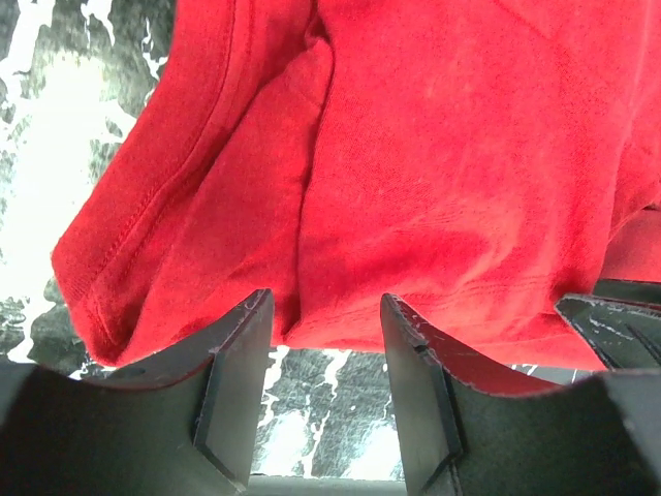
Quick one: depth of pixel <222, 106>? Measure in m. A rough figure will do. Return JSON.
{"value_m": 0.14}
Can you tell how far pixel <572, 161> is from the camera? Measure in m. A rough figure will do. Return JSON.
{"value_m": 0.20}
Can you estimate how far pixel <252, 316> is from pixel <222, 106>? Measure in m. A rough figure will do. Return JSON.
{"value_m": 0.08}
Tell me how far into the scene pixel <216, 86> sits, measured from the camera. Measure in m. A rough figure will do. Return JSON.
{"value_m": 0.14}
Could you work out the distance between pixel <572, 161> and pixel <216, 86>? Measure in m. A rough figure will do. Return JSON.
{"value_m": 0.17}
